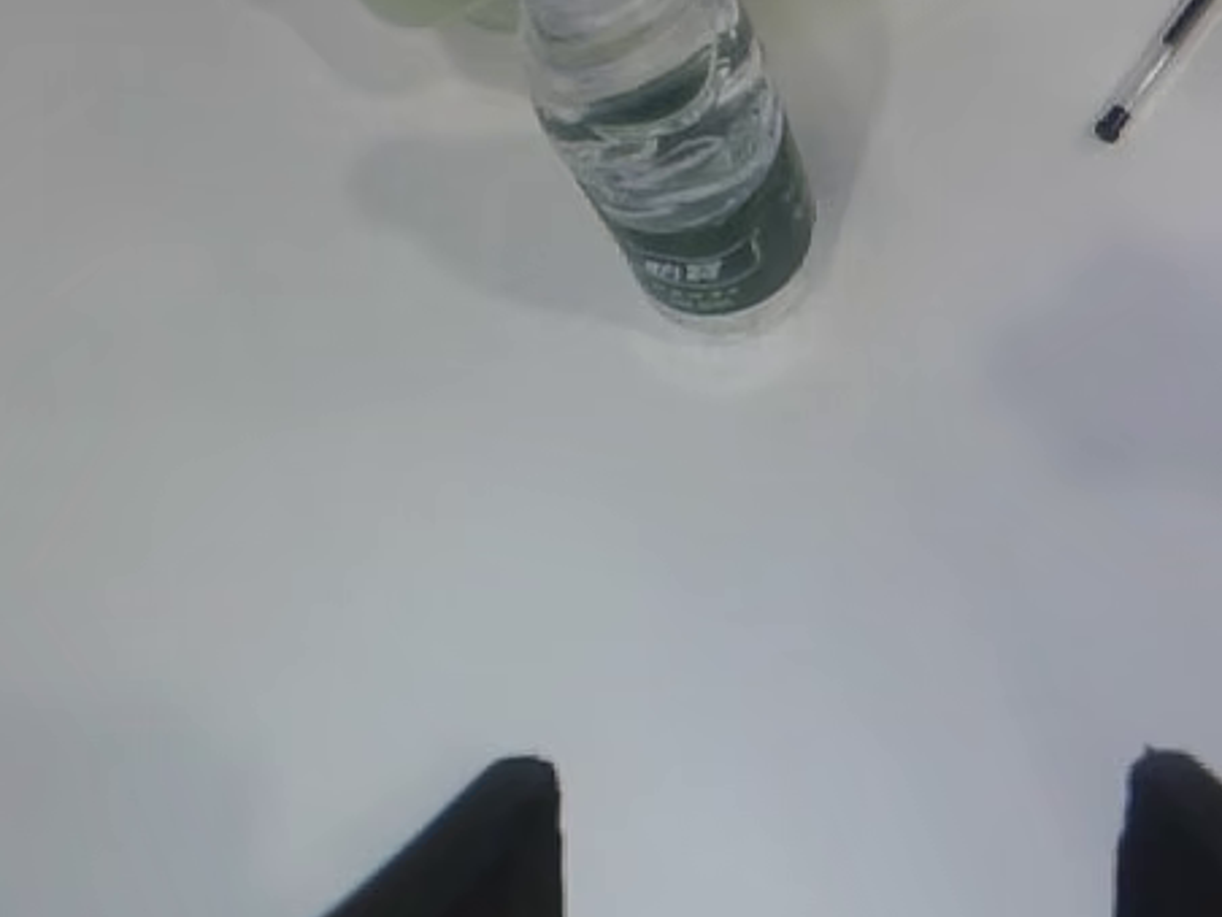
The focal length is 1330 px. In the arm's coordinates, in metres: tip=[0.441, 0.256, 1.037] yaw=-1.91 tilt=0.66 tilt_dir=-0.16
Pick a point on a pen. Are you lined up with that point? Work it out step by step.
Pen: at (1196, 20)
Spot straight below the gripper: (953, 881)
Offset right in the picture ≈ 0.083 m
Offset up in the picture ≈ 0.269 m
Picture right, in the arm's axes = (cos(yaw), sin(yaw)) = (cos(-1.91), sin(-1.91)) = (-0.333, -0.943)
Picture up, in the arm's axes = (-sin(yaw), cos(yaw)) = (0.943, -0.333)
Move = offset right * picture right + offset up * picture up = 0.083 * (-0.333, -0.943) + 0.269 * (0.943, -0.333) = (0.226, -0.168) m
Target = tip + move = (0.441, 0.256) + (0.226, -0.168) = (0.667, 0.088) m
Distance to move = sqrt(0.226^2 + (-0.168)^2) = 0.282 m
Lined up (within 0.02 m)? 0.282 >= 0.02, so no
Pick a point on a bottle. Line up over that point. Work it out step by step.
Bottle: at (671, 125)
Spot straight below the gripper: (953, 881)
Offset right in the picture ≈ -0.058 m
Offset up in the picture ≈ 0.169 m
Picture right, in the arm's axes = (cos(yaw), sin(yaw)) = (cos(-1.91), sin(-1.91)) = (-0.333, -0.943)
Picture up, in the arm's axes = (-sin(yaw), cos(yaw)) = (0.943, -0.333)
Move = offset right * picture right + offset up * picture up = -0.058 * (-0.333, -0.943) + 0.169 * (0.943, -0.333) = (0.179, -0.002) m
Target = tip + move = (0.441, 0.256) + (0.179, -0.002) = (0.620, 0.254) m
Distance to move = sqrt(0.179^2 + (-0.002)^2) = 0.179 m
Already lined up (within 0.02 m)? 0.179 >= 0.02, so no
